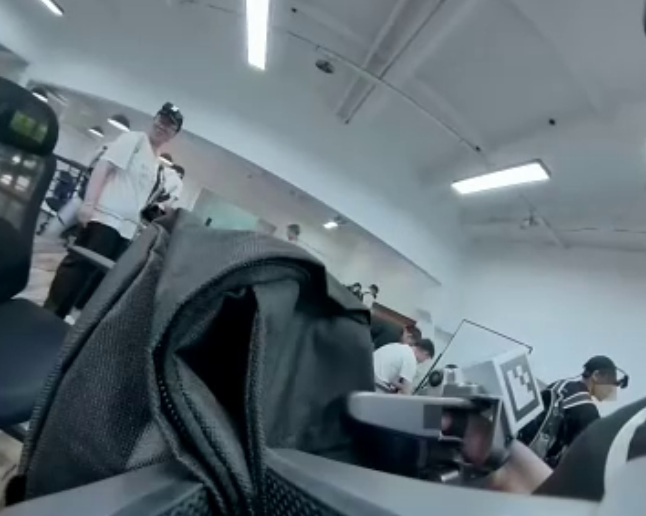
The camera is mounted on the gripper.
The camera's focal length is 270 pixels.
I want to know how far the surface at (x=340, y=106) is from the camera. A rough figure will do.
13 ft
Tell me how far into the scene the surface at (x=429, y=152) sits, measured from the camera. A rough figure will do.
13 ft
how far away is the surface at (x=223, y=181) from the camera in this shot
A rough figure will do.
15 ft
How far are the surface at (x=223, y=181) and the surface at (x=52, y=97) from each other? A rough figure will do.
12 ft
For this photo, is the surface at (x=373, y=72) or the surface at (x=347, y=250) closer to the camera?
The surface at (x=373, y=72)
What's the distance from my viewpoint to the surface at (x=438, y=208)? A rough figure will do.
15 ft
